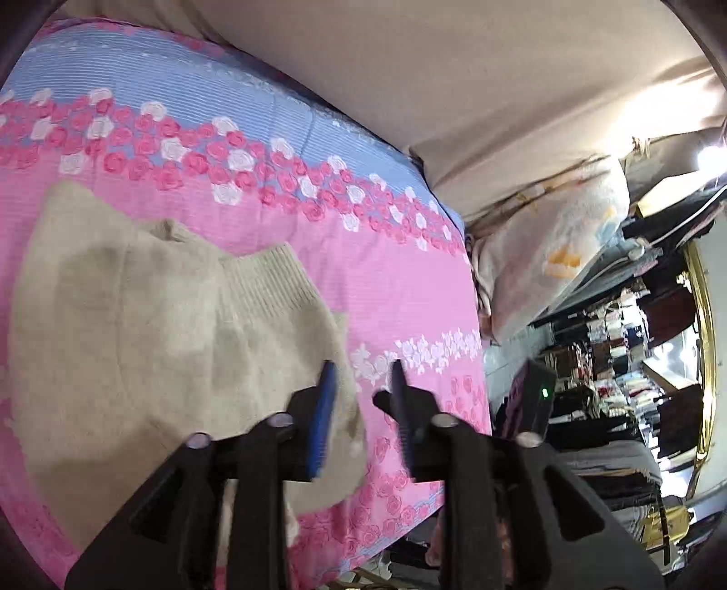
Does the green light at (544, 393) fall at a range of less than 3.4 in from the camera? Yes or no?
No

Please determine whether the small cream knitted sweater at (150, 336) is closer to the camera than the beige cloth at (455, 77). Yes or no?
Yes

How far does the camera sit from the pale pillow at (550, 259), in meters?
~0.578 m

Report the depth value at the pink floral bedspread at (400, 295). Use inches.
~16.5 in

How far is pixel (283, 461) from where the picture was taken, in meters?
~0.066 m

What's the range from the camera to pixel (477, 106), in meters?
~0.384 m

